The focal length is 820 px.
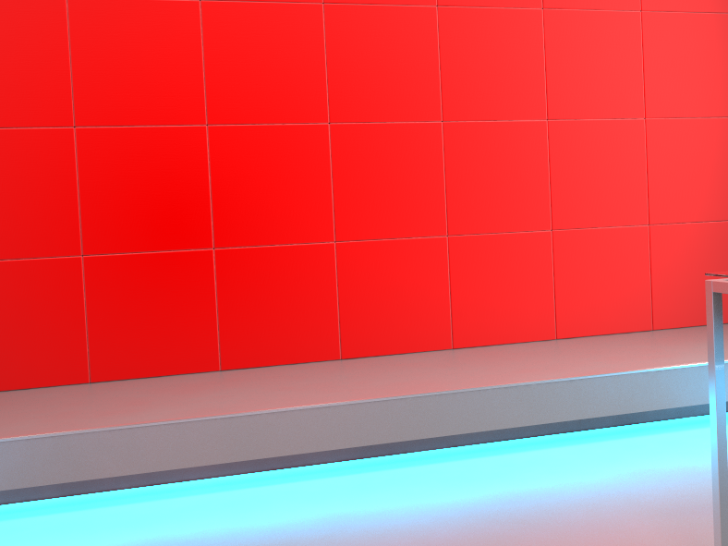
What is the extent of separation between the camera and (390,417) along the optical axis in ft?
8.94

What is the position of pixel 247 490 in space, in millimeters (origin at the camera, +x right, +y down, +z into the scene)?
(-370, 689, 2651)

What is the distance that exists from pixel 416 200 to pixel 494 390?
1.05 meters

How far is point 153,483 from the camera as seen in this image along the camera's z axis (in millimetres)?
2764

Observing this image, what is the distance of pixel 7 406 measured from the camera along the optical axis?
9.64ft

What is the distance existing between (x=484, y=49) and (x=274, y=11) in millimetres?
925

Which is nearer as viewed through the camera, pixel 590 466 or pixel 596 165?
pixel 590 466

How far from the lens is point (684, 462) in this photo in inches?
104

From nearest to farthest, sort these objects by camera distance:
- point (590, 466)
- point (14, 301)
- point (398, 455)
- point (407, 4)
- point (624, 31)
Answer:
point (590, 466) → point (398, 455) → point (14, 301) → point (407, 4) → point (624, 31)

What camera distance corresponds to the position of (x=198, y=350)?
3.36m

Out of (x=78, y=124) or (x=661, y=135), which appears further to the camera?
(x=661, y=135)

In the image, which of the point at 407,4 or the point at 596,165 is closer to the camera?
the point at 407,4

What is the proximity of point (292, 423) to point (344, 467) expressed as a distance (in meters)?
0.30

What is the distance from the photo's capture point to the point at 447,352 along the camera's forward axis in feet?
11.6

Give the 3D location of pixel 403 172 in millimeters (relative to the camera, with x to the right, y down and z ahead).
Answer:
(170, -434, 3512)

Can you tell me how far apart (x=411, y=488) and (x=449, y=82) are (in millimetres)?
1798

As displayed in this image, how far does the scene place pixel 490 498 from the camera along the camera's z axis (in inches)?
95.8

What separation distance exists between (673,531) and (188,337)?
200 centimetres

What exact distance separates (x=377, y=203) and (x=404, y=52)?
2.17 feet

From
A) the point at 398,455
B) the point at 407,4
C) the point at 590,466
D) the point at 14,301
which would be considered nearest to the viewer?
the point at 590,466

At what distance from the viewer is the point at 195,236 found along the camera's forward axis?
3.33m

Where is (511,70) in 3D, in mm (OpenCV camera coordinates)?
(657, -902, 3597)

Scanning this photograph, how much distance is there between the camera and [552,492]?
2446mm
